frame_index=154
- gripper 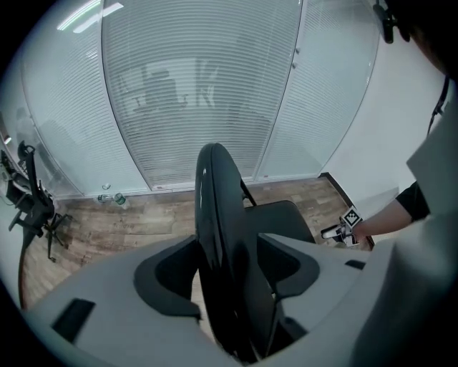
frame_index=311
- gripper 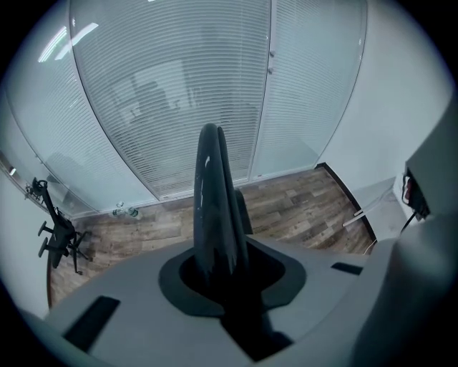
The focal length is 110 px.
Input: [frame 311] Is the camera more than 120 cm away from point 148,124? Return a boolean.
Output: false
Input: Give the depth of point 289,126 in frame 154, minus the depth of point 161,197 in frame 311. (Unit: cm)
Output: -40.1 cm
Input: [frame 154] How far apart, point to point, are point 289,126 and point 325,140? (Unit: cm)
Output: 59.0 cm
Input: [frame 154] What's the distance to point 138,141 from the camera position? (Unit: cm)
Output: 62.7 cm
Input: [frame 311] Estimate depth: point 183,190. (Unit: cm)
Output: 120.8 cm
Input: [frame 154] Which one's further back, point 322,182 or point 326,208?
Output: point 322,182
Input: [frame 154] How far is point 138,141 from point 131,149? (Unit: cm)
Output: 9.9 cm
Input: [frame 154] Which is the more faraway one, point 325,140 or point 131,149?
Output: point 325,140
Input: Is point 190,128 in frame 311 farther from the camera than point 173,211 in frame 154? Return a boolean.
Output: false
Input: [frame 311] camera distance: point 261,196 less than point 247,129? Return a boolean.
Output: false
